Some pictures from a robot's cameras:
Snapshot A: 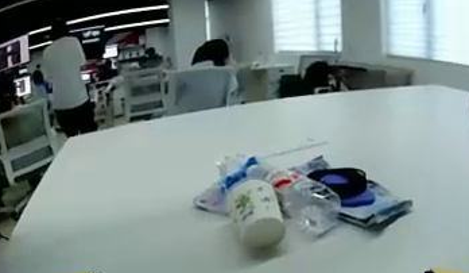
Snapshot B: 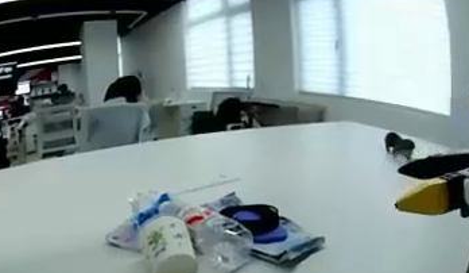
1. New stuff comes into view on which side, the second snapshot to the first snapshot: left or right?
left
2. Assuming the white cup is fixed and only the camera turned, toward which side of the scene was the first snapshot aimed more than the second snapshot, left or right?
left
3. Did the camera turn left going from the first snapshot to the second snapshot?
no
